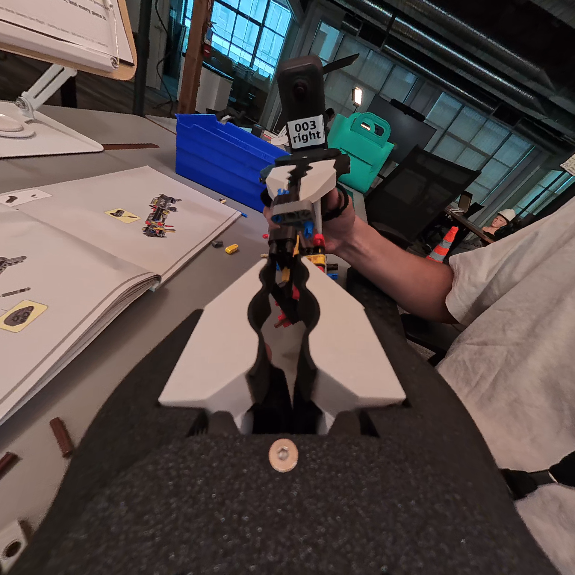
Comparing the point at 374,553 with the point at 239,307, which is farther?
the point at 239,307

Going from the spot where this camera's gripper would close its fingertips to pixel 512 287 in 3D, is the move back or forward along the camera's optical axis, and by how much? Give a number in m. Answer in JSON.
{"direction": "forward", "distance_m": 0.153}

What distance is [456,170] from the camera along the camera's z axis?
43.81 inches

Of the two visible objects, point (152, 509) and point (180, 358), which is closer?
point (152, 509)

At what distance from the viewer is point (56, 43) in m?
0.28

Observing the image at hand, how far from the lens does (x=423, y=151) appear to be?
4.198 ft

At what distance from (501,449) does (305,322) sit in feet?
0.84

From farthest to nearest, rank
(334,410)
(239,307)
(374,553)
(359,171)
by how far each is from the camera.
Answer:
1. (359,171)
2. (239,307)
3. (334,410)
4. (374,553)

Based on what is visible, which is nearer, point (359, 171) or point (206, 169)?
point (206, 169)

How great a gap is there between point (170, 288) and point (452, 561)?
0.898ft

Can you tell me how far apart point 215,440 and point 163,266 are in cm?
26.4

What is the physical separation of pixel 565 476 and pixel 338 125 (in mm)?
1420

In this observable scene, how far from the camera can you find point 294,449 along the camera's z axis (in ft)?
0.17

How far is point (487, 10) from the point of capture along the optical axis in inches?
135.80

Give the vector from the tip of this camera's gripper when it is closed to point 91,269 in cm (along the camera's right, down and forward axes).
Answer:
(-16.8, -0.1, 5.4)

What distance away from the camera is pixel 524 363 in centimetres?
24.4

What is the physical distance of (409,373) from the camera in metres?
0.07

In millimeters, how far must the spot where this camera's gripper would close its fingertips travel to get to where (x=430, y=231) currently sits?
4976

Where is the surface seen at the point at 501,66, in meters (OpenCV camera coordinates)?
(3.464, -3.575, 3.899)

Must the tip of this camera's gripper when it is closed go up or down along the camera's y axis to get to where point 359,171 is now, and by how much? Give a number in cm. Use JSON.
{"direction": "up", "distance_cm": 59.7}

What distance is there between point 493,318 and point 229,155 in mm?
490

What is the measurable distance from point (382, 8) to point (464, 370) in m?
6.47

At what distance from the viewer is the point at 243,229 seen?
434 mm

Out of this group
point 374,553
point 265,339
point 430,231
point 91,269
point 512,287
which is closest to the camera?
point 374,553

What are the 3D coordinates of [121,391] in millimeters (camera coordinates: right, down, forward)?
(-45, 28, 66)

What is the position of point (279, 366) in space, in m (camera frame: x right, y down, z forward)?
(-0.008, 0.080, 0.246)

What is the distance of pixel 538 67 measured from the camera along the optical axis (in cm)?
364.4
